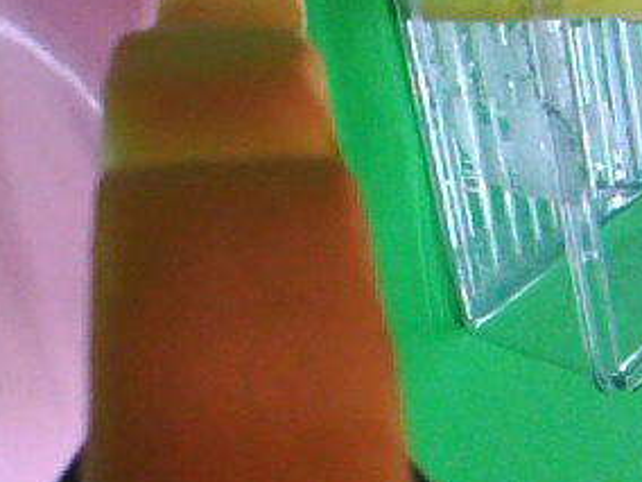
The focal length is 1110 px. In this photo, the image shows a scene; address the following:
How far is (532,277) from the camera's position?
13.07 inches

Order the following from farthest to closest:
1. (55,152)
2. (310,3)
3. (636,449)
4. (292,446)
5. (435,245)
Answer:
(636,449) > (435,245) > (310,3) > (55,152) > (292,446)

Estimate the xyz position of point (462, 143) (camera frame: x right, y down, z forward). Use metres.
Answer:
(0.037, -0.026, 0.300)

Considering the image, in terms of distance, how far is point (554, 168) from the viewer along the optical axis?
0.896 ft

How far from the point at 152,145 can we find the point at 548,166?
21.2cm

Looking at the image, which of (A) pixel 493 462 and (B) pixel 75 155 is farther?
(A) pixel 493 462

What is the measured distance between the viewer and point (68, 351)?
0.713 ft

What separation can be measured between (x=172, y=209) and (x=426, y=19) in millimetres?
229

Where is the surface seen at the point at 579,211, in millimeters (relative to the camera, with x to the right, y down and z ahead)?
(62, -7, 275)

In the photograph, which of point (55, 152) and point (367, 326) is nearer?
point (367, 326)

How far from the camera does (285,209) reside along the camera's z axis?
68 mm

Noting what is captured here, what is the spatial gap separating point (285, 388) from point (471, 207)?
258 millimetres

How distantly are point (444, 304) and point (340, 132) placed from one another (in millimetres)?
68

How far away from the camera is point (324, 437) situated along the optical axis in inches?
2.52

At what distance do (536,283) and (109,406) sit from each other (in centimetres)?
27.2

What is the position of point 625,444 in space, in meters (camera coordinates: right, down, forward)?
(0.107, 0.071, 0.409)

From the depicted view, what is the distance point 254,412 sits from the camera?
0.064 metres

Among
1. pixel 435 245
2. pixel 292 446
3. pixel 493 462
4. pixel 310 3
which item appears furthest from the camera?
pixel 493 462

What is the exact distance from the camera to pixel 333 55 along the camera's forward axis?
10.91 inches

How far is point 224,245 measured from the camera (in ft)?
0.216

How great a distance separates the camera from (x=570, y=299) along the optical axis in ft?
0.987

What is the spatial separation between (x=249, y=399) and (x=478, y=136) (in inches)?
9.34

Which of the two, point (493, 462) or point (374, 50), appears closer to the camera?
point (374, 50)
